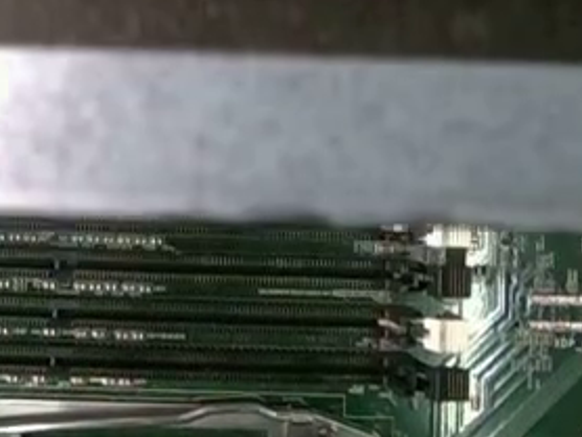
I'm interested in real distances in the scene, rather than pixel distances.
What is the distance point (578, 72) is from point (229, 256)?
0.486ft

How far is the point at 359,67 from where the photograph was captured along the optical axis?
3.3cm

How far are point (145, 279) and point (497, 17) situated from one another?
0.493ft

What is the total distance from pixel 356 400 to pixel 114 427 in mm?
53

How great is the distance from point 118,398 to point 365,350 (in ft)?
0.177

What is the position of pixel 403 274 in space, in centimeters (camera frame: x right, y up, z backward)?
(2.3, -1.2, -18.1)

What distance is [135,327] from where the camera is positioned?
17.8cm

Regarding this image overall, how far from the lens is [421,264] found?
0.178 m

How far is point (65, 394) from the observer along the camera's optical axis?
0.177 metres

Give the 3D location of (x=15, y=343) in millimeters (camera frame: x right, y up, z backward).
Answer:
(-59, -27, -174)

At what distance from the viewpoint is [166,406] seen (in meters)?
0.179

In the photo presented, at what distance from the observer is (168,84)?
3.2cm

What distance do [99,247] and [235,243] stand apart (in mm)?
29

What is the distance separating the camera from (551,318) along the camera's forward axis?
0.637 feet

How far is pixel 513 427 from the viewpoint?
0.635 feet

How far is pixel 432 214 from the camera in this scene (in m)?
0.035

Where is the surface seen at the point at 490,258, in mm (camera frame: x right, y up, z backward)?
(43, -8, -191)
